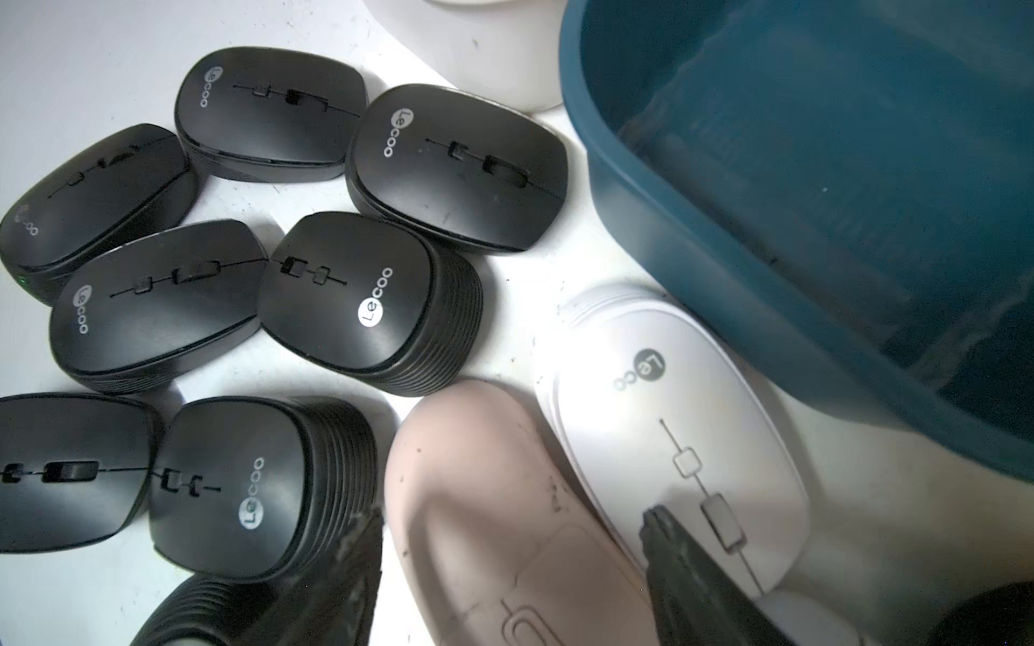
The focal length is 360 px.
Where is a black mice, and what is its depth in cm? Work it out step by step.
Location: (456, 168)
Edge pixels: (356, 132), (563, 203)
Apparent size = √((563 − 356)² + (203 − 132)²) = 219 px
Physical size ≈ 8.7 cm
Depth = focal length × physical size ÷ apparent size = 360 × 8.7 ÷ 219 = 14.3 cm
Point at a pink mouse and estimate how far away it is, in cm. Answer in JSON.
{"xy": [494, 503], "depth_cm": 10.4}
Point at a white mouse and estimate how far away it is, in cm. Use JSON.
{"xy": [672, 425], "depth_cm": 10.5}
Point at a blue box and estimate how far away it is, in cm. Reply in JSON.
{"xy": [672, 211], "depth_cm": 7.8}
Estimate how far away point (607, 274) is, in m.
0.147
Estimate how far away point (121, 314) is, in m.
0.146
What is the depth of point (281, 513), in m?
0.118
